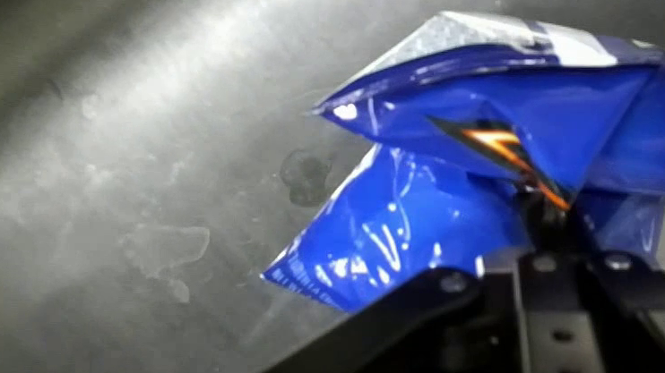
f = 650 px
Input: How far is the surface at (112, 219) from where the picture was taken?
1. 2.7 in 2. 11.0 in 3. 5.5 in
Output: 2
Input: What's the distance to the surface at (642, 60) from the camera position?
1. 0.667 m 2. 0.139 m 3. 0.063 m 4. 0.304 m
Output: 2
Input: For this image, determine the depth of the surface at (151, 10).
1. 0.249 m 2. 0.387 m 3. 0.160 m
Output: 1
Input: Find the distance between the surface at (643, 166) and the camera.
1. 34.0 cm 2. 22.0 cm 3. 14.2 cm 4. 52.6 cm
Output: 3
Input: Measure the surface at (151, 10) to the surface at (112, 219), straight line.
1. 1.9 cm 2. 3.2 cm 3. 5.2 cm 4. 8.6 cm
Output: 4
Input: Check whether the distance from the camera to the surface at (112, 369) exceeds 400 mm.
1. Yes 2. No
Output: 2
